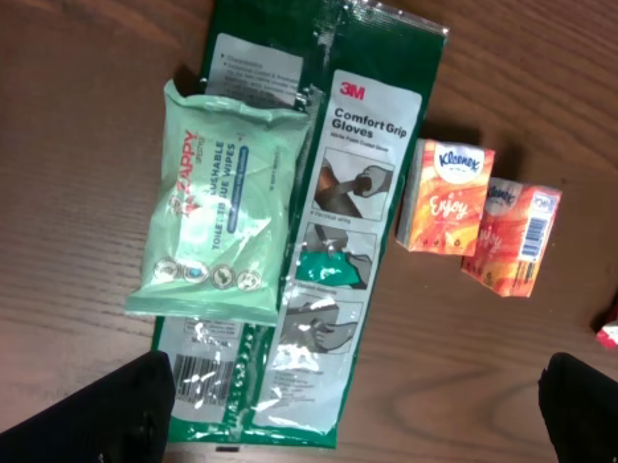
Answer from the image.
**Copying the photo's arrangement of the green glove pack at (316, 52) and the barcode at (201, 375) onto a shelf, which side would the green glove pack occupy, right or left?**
right

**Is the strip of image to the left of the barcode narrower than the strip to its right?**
yes

